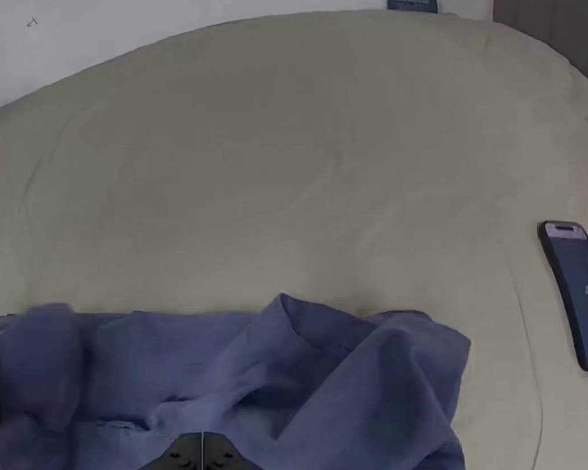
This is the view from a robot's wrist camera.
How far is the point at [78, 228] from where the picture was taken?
Around 32.6 centimetres.
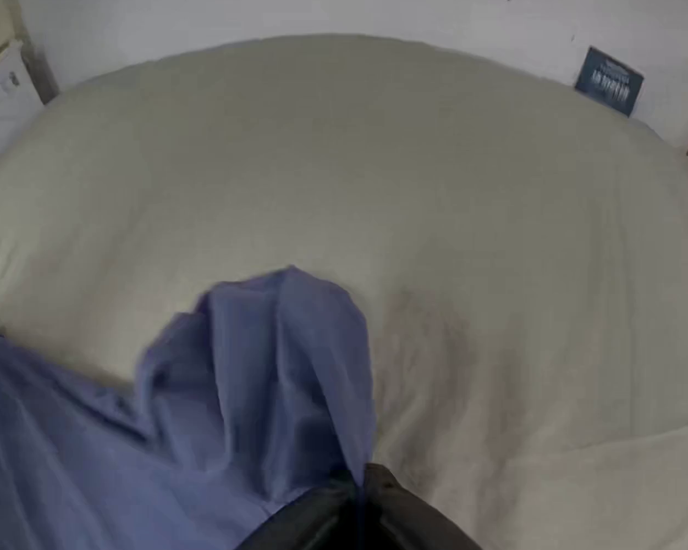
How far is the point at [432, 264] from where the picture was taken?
Around 20.8 centimetres.
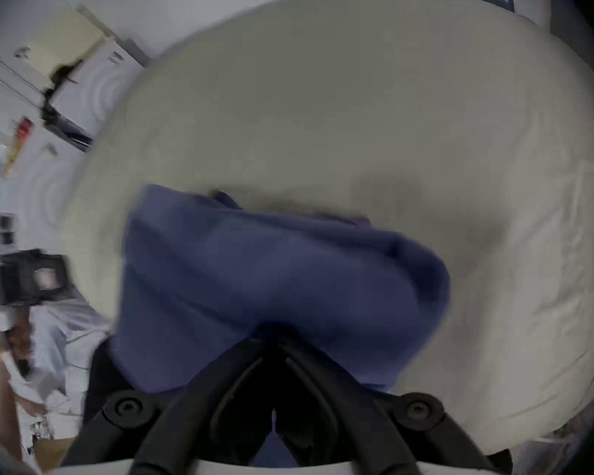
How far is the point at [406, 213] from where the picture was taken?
Around 12.9 centimetres.
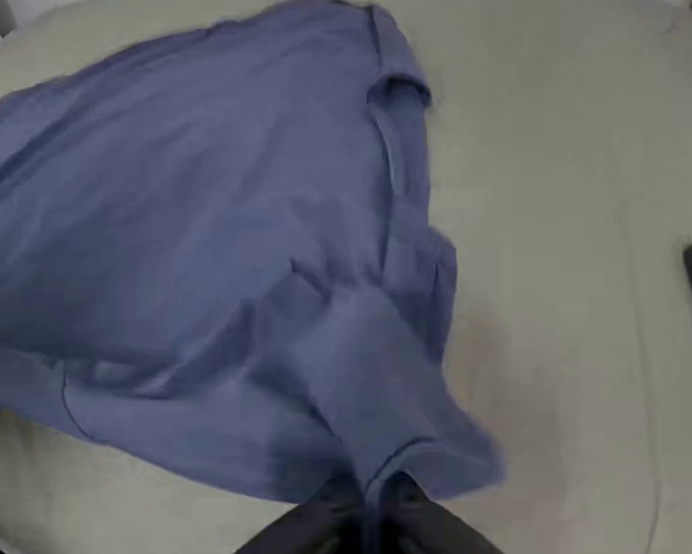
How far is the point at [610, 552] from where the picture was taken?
Around 13.7 centimetres.
